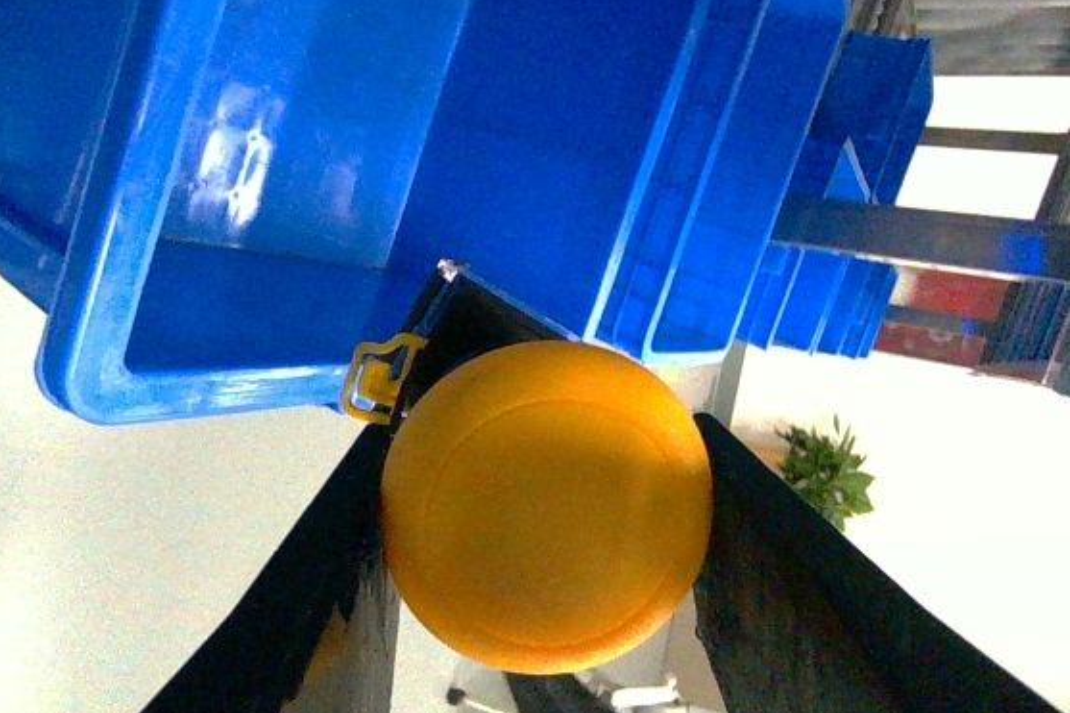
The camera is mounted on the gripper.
| the yellow button seen at <544, 508> grasp width | 33 mm. |
